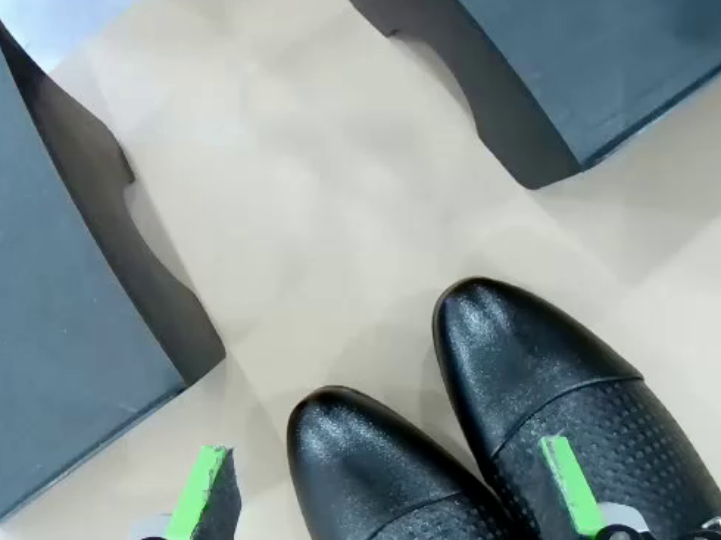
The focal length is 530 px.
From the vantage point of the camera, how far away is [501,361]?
20.6cm

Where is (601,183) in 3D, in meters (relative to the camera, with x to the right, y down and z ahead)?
(0.122, -0.046, 0.253)

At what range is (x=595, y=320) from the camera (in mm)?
240

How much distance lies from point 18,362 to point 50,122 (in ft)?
0.365

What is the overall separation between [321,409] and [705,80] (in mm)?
226

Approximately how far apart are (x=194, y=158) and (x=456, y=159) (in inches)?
5.70

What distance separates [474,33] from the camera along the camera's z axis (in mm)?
200

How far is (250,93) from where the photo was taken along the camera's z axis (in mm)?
293

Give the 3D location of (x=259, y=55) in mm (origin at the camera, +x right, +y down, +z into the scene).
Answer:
(-61, -128, 298)

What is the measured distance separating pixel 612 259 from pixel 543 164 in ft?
0.210

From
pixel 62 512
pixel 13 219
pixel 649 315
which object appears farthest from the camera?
pixel 62 512

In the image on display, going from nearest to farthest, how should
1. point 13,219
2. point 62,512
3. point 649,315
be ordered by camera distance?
point 13,219 < point 649,315 < point 62,512

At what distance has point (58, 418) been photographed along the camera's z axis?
0.205 metres

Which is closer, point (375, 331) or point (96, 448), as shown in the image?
point (96, 448)

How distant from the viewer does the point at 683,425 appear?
223 millimetres

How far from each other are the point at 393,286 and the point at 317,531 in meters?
0.121

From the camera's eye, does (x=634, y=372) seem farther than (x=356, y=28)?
No

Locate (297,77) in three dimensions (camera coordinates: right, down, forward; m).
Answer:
(-0.036, -0.110, 0.291)

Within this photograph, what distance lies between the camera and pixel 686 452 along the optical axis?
18.1cm

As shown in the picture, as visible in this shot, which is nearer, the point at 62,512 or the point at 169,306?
the point at 169,306

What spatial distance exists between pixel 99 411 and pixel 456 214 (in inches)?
7.50

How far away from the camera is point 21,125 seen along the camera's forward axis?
0.203 m

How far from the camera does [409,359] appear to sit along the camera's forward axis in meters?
0.250
